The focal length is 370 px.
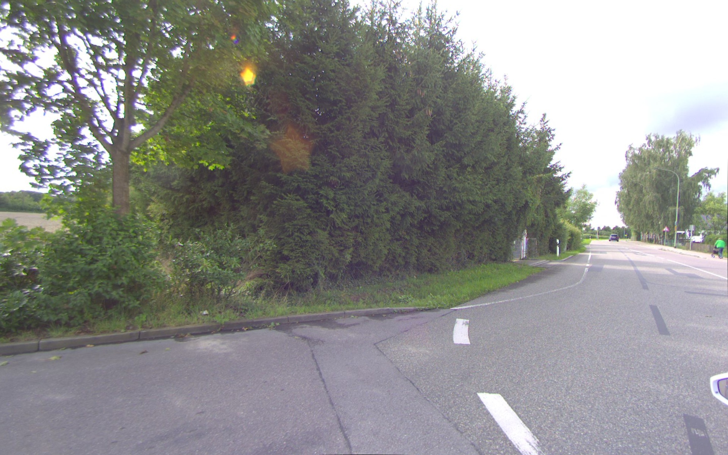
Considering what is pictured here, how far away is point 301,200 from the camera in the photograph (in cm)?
719

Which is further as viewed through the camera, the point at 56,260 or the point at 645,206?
the point at 645,206

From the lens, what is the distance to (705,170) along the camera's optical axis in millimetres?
62678

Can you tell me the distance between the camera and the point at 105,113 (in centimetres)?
578

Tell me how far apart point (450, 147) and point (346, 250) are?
16.4 feet

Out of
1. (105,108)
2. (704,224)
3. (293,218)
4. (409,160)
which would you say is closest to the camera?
(105,108)

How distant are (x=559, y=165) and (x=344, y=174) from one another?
880 inches

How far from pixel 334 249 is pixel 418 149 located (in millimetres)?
3042

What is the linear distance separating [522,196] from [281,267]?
13.1 metres

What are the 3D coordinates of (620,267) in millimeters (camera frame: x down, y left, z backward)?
(1587, -11237, -16508)

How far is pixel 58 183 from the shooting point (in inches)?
200

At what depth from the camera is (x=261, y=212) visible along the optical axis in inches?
315

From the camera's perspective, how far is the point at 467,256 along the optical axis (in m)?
14.9

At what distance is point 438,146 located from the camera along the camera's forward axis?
33.9ft

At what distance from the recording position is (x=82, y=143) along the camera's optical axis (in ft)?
19.6

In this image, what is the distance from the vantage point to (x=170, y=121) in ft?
21.9

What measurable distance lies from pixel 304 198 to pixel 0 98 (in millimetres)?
4410

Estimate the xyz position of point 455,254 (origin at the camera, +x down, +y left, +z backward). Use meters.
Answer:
(0.89, -3.30, -13.86)

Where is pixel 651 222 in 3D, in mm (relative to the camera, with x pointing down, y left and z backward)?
(-1252, -49333, -64597)

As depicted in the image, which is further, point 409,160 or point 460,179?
point 460,179

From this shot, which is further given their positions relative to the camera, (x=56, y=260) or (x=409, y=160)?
(x=409, y=160)

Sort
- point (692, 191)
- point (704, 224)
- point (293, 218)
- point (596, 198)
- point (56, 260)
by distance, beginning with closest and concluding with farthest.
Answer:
point (56, 260) < point (293, 218) < point (596, 198) < point (704, 224) < point (692, 191)

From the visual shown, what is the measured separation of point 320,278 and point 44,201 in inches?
185
